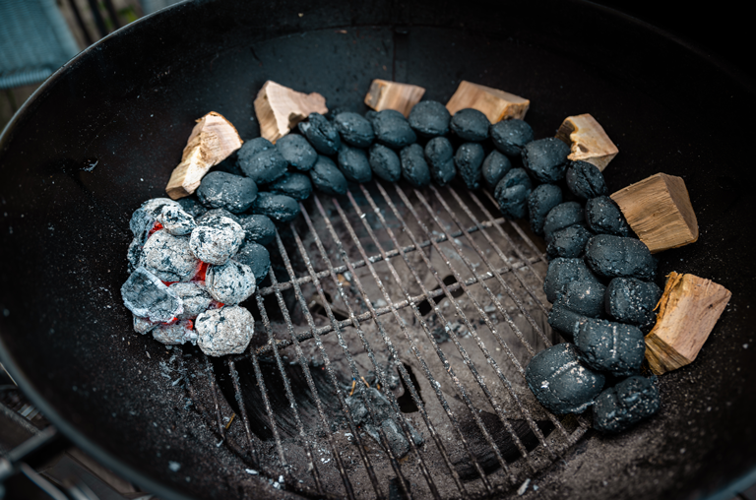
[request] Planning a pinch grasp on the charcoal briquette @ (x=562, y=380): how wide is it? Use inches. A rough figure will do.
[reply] approximately 2 in
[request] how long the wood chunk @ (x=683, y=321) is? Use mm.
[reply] approximately 77 mm
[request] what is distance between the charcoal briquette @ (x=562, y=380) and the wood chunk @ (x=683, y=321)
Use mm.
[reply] approximately 96 mm
